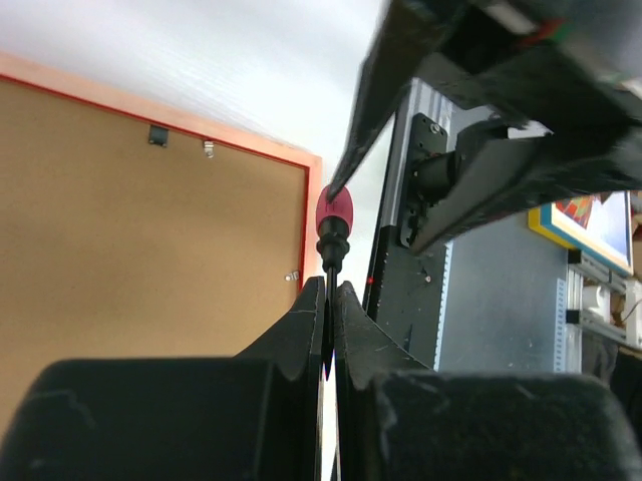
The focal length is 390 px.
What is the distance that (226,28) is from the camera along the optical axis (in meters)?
0.393

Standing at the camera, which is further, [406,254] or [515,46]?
[406,254]

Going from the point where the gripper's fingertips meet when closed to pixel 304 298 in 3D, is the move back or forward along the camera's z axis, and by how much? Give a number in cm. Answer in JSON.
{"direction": "back", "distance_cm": 2.8}

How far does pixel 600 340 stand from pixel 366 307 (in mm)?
713

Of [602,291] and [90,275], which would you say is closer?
[90,275]

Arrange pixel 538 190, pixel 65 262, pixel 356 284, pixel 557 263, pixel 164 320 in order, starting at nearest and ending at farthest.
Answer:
1. pixel 538 190
2. pixel 65 262
3. pixel 164 320
4. pixel 356 284
5. pixel 557 263

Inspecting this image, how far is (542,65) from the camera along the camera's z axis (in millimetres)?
123

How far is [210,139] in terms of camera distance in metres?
0.361

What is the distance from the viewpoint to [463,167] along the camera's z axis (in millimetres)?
446

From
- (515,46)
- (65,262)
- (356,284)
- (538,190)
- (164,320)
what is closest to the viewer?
(515,46)

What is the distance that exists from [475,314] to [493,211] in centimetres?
46.6

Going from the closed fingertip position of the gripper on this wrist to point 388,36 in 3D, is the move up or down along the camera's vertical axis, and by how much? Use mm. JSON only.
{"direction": "up", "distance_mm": 89}

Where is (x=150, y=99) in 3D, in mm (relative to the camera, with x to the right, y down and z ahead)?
(-153, -124, 340)

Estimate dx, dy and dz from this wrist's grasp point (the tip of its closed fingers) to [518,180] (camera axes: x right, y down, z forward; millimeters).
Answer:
(78, -44, 11)

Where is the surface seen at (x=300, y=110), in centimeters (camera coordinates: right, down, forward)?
(-2.9, -14.7, 44.1)

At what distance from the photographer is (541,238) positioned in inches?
29.56

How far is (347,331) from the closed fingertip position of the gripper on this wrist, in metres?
0.055

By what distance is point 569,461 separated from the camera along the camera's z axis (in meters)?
0.029

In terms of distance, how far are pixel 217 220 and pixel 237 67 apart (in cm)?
16.2

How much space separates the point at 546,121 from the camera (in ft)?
0.511

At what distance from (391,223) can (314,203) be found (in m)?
0.132

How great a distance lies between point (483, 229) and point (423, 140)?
0.187 meters

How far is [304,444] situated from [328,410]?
0.161 ft

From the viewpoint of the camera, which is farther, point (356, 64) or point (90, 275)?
point (356, 64)

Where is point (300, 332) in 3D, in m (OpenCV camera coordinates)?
(-0.006, 0.022, 0.094)

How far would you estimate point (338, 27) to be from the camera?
1.607ft

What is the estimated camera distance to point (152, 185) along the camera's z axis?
329mm
